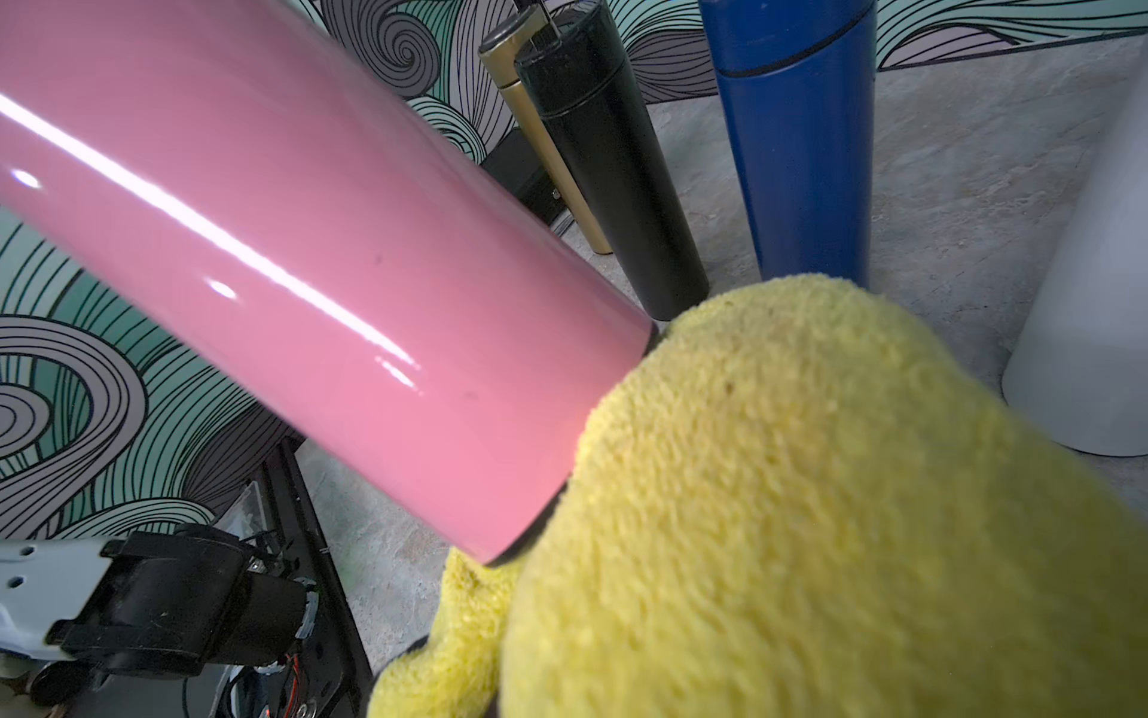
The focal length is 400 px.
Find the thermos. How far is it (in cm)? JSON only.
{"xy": [348, 297], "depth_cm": 6.1}
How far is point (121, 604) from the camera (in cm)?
26.9
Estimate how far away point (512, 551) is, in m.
0.069
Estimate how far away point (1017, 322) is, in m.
0.247
